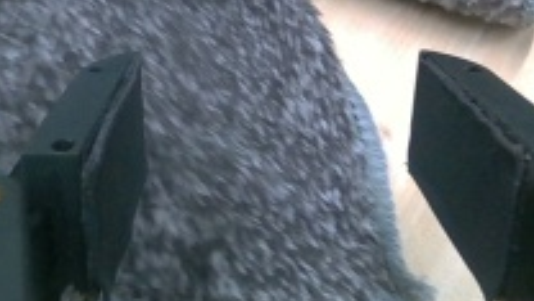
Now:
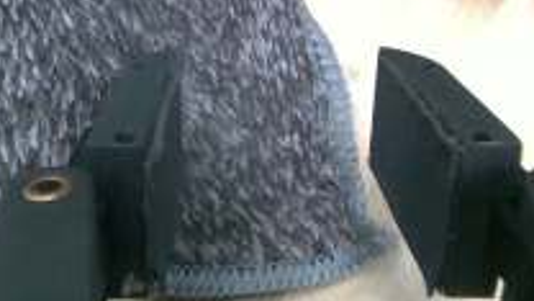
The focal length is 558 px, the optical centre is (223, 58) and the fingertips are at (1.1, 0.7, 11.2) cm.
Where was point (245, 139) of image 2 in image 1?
[290, 193]
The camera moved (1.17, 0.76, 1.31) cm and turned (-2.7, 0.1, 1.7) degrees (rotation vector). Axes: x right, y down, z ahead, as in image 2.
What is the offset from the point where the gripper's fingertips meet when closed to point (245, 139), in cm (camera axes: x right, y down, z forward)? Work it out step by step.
In image 1: (290, 193)
Lens distortion: small
With the camera's turn undone = (290, 193) rotated by (2.7, -0.1, -1.7) degrees = (292, 163)
Shift in x = 292 - 245 = 47 px
Pixels from centre = 292 - 223 = 69 px
Depth = (focal length × move right - pixels from centre × move ahead) / shift = (558 × 1.17 - 69 × 1.31) / 47 = (652.86 - 90.39) / 47 = 562.47 / 47 = 12.0 cm
Right of the camera = (x - centre x) × depth / focal length = (245 - 223) × 12.0 / 558 = 0.5 cm
Down from the camera = (y - centre y) × depth / focal length = (139 - 58) × 12.0 / 558 = 1.7 cm
Offset = (right, down, depth) - fingertips = (0.5, 1.7, 12.0) - (1.1, 0.7, 11.2) = (-0.6, 1.0, 0.8) cm
Is that point where the fingertips would close? maybe
